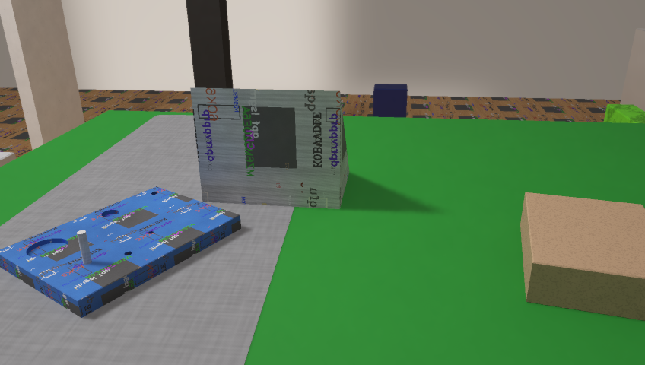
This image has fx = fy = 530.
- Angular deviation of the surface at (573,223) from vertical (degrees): 90
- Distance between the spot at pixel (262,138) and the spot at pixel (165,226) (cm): 11.5
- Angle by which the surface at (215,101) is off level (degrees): 90
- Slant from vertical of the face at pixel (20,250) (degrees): 90
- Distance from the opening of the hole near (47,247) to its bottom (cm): 0.4
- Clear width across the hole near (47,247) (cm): 2.9
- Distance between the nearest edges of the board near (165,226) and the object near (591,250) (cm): 23.2
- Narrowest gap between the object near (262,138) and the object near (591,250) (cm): 16.0
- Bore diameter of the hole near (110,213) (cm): 1.5
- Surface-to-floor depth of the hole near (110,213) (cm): 0.4
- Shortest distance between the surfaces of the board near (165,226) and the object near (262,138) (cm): 1.9
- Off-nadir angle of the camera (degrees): 67
